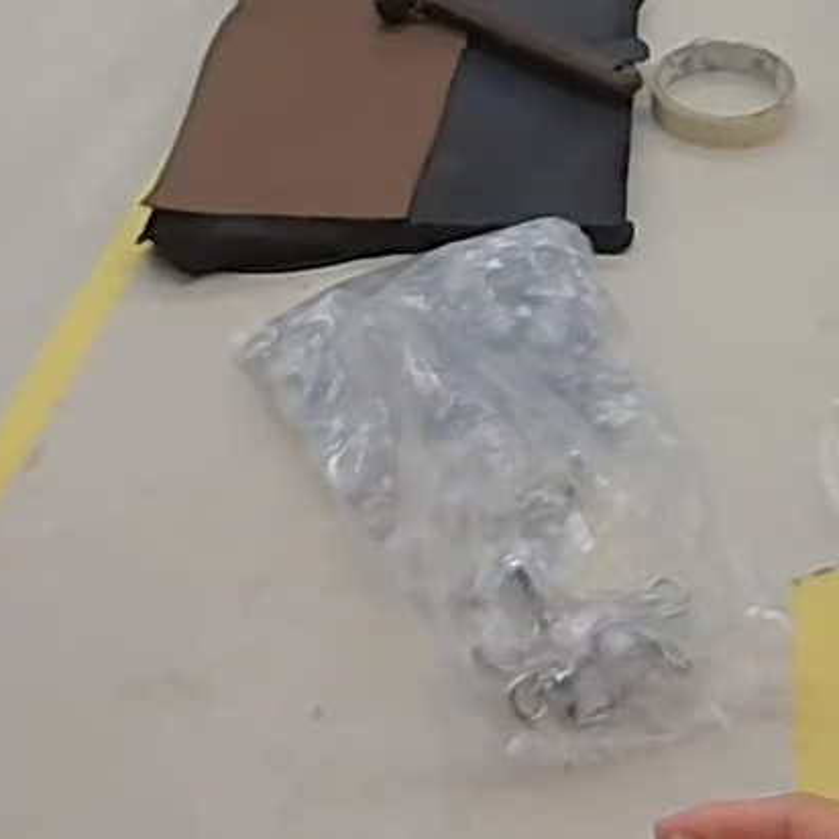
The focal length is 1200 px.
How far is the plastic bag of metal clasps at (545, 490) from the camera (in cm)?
52.1
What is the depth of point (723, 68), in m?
0.723
